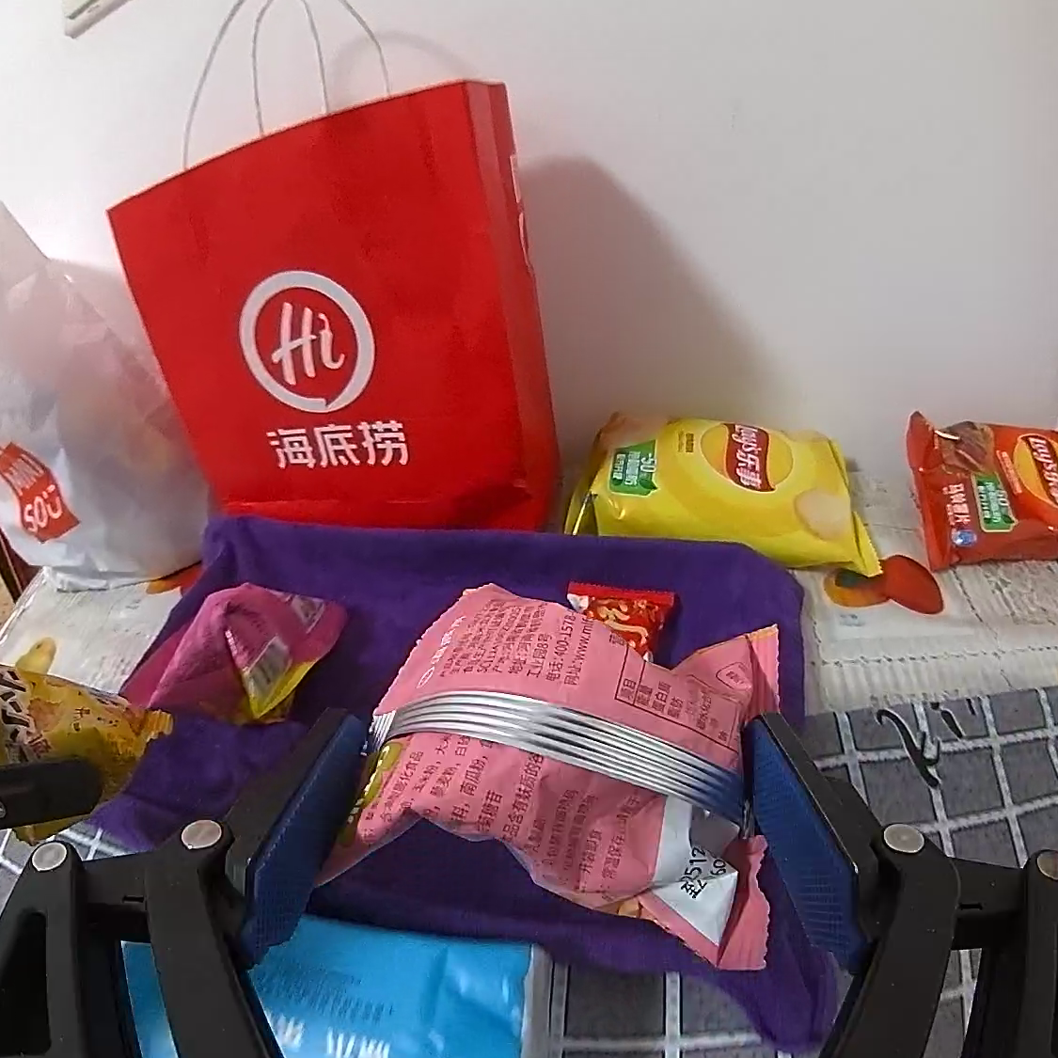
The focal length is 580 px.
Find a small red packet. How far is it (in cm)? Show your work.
Pixel: (638, 614)
Endpoints: (567, 589), (663, 628)
Apparent size = sqrt((663 - 567)^2 + (628 - 589)^2) = 104 px
True size ≈ 5.5 cm
Depth = focal length * true size / apparent size = 580 * 5.5 / 104 = 30.7 cm
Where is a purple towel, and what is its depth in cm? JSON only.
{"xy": [434, 881], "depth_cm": 20.2}
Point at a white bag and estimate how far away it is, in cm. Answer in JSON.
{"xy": [79, 474], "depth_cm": 29.4}
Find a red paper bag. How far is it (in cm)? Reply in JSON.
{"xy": [335, 287], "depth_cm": 24.7}
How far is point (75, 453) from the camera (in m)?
0.285
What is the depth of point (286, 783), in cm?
8.3
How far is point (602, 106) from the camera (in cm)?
27.2
